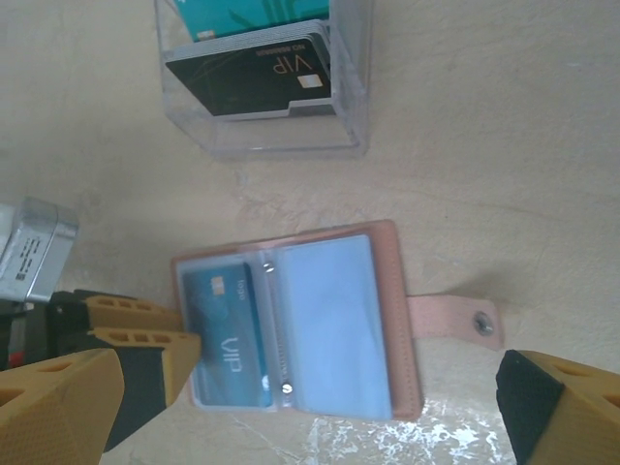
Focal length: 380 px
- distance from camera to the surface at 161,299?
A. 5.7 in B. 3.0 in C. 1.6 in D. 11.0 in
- D. 11.0 in
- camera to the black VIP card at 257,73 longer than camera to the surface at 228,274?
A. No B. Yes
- A. No
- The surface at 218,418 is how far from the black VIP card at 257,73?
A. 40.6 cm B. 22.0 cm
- B. 22.0 cm
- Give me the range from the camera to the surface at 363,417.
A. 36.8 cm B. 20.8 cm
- B. 20.8 cm
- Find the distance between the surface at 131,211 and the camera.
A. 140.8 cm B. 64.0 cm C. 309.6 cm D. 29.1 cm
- D. 29.1 cm
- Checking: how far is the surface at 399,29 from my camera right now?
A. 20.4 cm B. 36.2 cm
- A. 20.4 cm
